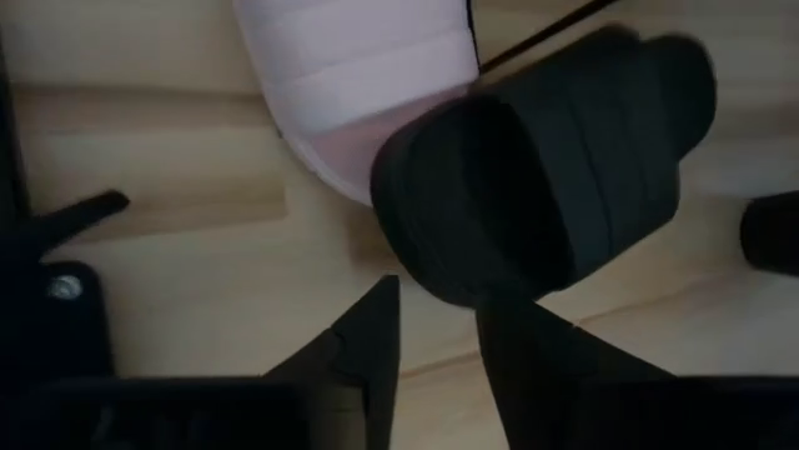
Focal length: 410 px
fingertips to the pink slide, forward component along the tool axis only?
About 87 mm.
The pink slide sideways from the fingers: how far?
Left 27 mm.
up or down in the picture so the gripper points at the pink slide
Up.
